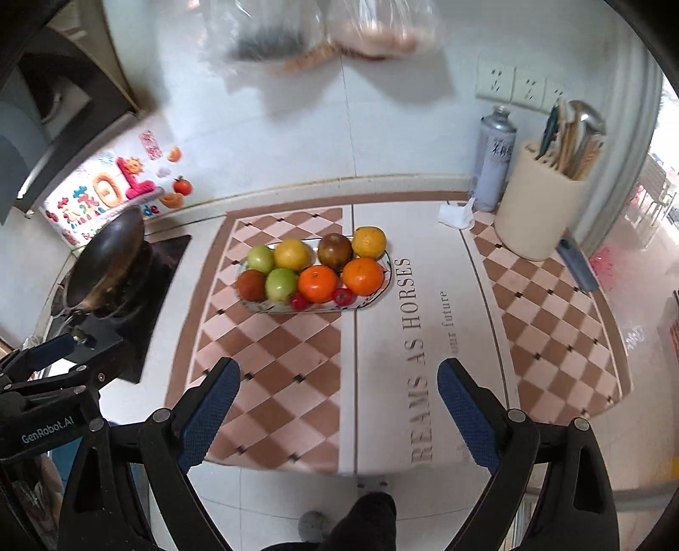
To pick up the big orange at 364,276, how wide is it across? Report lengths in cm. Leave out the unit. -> 6.2
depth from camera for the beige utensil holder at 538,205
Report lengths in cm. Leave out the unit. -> 34.6
